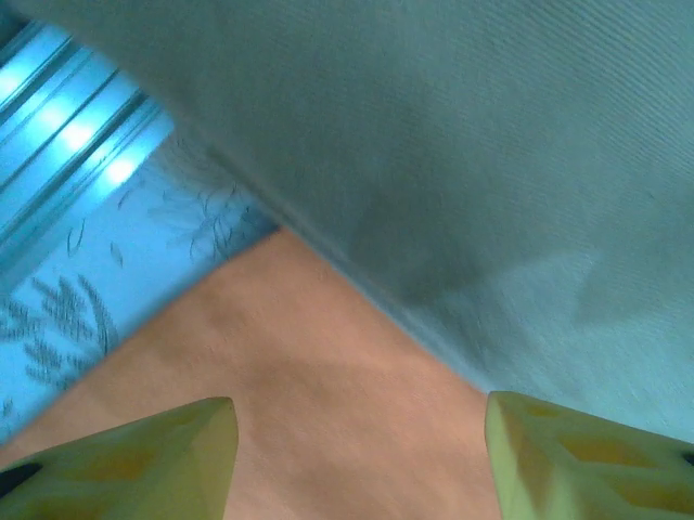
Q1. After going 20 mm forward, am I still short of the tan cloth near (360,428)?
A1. yes

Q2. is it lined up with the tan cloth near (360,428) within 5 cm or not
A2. no

